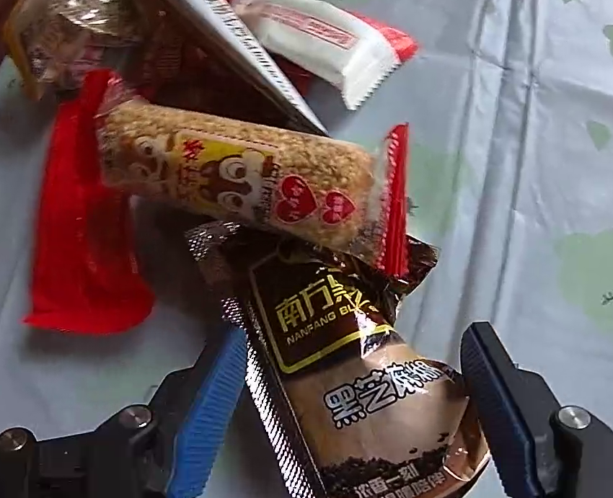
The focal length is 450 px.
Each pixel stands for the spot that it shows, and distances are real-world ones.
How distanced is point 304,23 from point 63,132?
0.121m

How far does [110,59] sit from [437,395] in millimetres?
220

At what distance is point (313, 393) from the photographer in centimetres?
11.8

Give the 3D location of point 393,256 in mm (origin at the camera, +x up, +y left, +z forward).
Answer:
(-2, -24, 122)

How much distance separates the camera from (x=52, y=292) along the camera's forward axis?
15.6 cm

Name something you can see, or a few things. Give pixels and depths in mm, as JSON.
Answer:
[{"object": "white-and-red packet", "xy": [327, 39], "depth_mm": 162}, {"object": "grain bar", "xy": [241, 176], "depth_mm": 121}, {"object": "brown sesame-paste pouch", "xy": [363, 400], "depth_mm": 110}, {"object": "flat red packet", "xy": [86, 227], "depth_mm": 158}]

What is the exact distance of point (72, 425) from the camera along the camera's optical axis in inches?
6.07

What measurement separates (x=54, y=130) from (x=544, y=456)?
22.3 centimetres

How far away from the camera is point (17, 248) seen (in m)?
0.185

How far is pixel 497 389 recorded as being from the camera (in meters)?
0.086

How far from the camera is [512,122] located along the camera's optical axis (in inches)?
6.19

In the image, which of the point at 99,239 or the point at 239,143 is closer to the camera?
the point at 239,143

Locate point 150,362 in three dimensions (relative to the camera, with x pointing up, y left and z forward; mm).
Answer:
(-43, 59, 156)

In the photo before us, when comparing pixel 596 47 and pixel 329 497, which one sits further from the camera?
pixel 596 47

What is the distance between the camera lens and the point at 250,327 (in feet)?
0.440

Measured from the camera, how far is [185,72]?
0.181m

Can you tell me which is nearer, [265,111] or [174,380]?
[174,380]

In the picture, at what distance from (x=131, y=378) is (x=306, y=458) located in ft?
0.255
